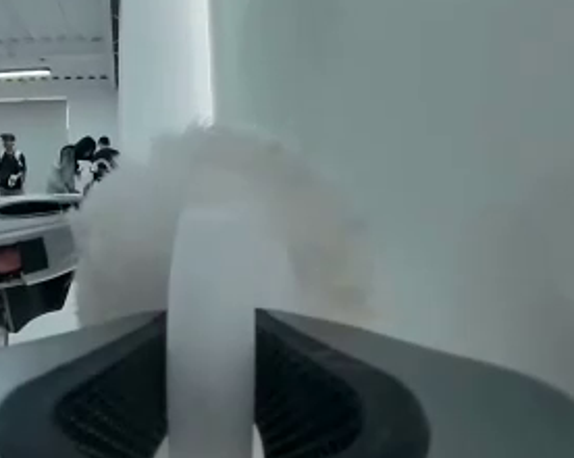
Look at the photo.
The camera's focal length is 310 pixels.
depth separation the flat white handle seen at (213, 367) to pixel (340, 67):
5.4 inches
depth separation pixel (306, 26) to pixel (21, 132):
120.8 inches
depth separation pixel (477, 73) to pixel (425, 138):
1.6 inches
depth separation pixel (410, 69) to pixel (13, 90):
112.4 inches
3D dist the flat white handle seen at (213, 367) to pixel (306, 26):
11.4 inches
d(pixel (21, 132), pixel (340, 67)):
196.7 inches
